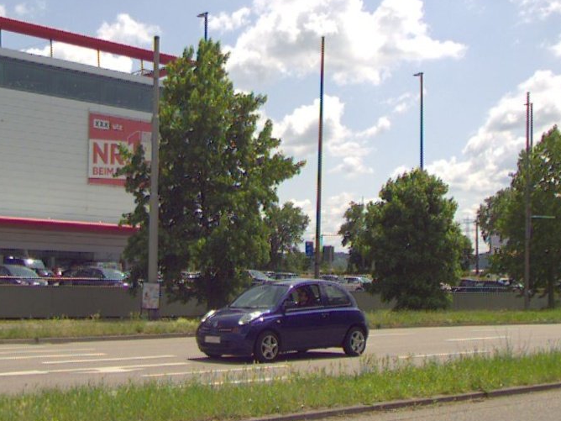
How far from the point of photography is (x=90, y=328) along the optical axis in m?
21.7

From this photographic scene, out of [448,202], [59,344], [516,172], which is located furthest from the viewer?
[516,172]

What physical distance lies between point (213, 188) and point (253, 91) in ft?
13.5

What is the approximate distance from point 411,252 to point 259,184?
12406 millimetres

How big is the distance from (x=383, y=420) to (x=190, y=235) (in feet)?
71.8

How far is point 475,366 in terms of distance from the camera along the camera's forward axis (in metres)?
10.8

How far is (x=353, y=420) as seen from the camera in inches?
307

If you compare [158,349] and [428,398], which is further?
[158,349]

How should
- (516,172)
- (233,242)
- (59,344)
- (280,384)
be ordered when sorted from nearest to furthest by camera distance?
(280,384)
(59,344)
(233,242)
(516,172)

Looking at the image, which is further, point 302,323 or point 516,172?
point 516,172

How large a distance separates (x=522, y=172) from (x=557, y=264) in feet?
17.3

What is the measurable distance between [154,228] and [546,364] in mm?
19946

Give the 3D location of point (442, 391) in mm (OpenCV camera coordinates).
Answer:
(1786, 1974, 9655)

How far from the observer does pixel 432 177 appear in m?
41.5

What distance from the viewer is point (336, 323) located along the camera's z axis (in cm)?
1673

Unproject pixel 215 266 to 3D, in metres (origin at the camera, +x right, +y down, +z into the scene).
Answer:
(-2.59, 2.13, 32.55)

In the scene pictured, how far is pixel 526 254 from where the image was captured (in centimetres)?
4972

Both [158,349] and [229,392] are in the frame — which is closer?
[229,392]

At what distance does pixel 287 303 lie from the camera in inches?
630

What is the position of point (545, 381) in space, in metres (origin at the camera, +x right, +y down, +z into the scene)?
(3.32, 2.11, 11.10)

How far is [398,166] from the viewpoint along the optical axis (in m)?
42.7

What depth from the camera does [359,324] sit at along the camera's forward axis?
1724 centimetres

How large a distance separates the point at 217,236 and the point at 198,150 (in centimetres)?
315
